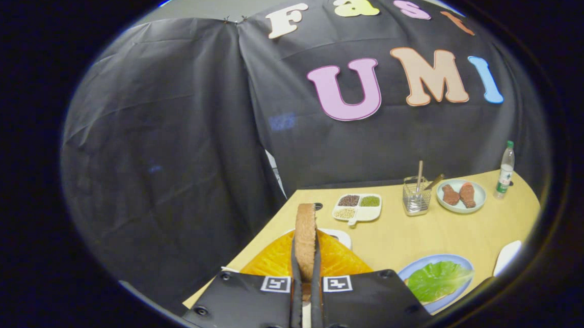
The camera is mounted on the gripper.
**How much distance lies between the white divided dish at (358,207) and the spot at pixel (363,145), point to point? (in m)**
roughly 0.345 m

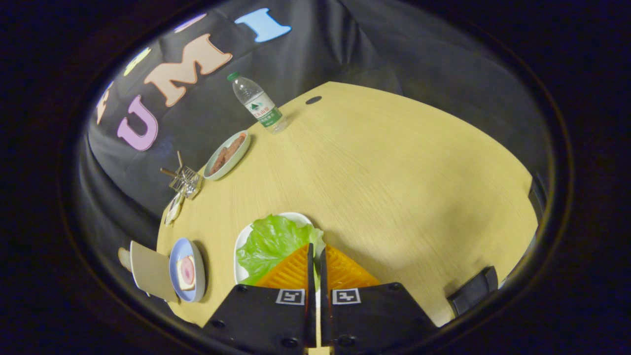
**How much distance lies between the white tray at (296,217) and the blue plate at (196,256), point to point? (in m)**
roughly 0.248 m

